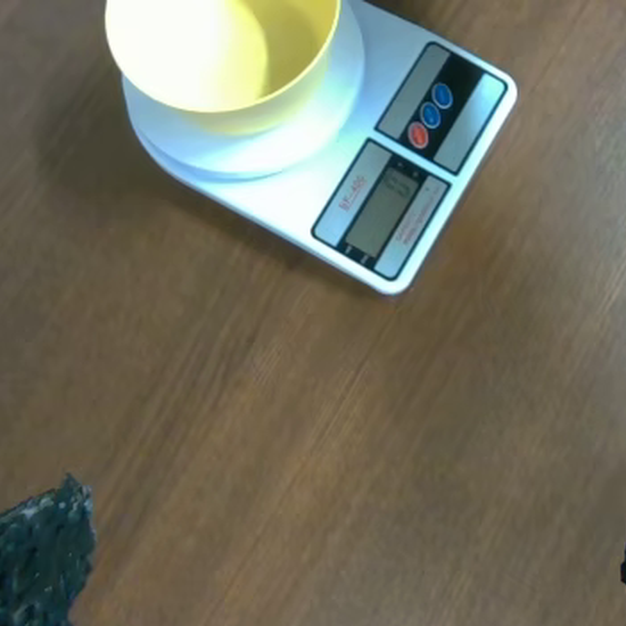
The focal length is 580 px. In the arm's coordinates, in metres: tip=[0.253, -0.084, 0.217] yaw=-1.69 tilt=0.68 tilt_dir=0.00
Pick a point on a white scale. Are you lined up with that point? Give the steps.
White scale: at (350, 179)
Where the gripper would land if it went straight down: (404, 473)
Gap right in the picture ≈ -0.029 m
Gap up in the picture ≈ 0.163 m
Picture right, in the arm's axes = (cos(yaw), sin(yaw)) = (cos(-1.69), sin(-1.69)) = (-0.119, -0.993)
Picture up, in the arm's axes = (-sin(yaw), cos(yaw)) = (0.993, -0.119)
Move = gap right × picture right + gap up × picture up = -0.029 × (-0.119, -0.993) + 0.163 × (0.993, -0.119) = (0.165, 0.009) m
Goal = tip + move = (0.253, -0.084) + (0.165, 0.009) = (0.418, -0.075) m
Length of the move = √(0.165² + 0.009²) = 0.165 m
Lined up (within 0.02 m)? 0.165 ≥ 0.02, so no
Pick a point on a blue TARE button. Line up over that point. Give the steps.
Blue TARE button: at (441, 91)
Where the gripper would land if it went straight down: (404, 473)
Gap right in the picture ≈ 0.024 m
Gap up in the picture ≈ 0.219 m
Picture right, in the arm's axes = (cos(yaw), sin(yaw)) = (cos(-1.69), sin(-1.69)) = (-0.119, -0.993)
Picture up, in the arm's axes = (-sin(yaw), cos(yaw)) = (0.993, -0.119)
Move = gap right × picture right + gap up × picture up = 0.024 × (-0.119, -0.993) + 0.219 × (0.993, -0.119) = (0.215, -0.050) m
Goal = tip + move = (0.253, -0.084) + (0.215, -0.050) = (0.468, -0.134) m
Length of the move = √(0.215² + (-0.050)²) = 0.221 m
Lined up before the move (within 0.02 m)? 0.221 ≥ 0.02, so no
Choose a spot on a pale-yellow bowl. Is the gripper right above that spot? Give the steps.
Pale-yellow bowl: at (222, 56)
Where the gripper would land if it went straight down: (404, 473)
Gap right in the picture ≈ -0.101 m
Gap up in the picture ≈ 0.232 m
Picture right, in the arm's axes = (cos(yaw), sin(yaw)) = (cos(-1.69), sin(-1.69)) = (-0.119, -0.993)
Picture up, in the arm's axes = (-sin(yaw), cos(yaw)) = (0.993, -0.119)
Move = gap right × picture right + gap up × picture up = -0.101 × (-0.119, -0.993) + 0.232 × (0.993, -0.119) = (0.242, 0.073) m
Goal = tip + move = (0.253, -0.084) + (0.242, 0.073) = (0.495, -0.011) m
Length of the move = √(0.242² + 0.073²) = 0.253 m
Lined up (within 0.02 m)? 0.253 ≥ 0.02, so no
